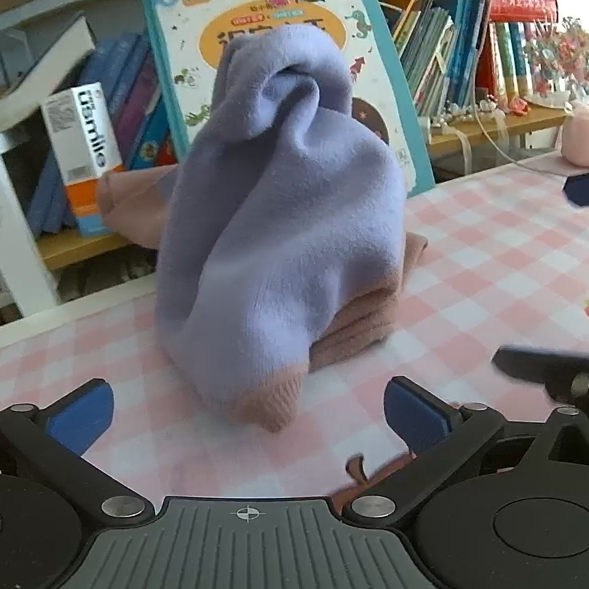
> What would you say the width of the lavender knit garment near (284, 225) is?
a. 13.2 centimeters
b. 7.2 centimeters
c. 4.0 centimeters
a
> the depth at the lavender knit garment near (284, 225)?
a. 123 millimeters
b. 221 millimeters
b
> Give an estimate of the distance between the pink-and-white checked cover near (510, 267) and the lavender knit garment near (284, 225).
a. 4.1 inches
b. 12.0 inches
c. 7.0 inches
c
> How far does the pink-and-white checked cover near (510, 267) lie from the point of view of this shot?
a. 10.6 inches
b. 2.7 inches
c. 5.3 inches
a
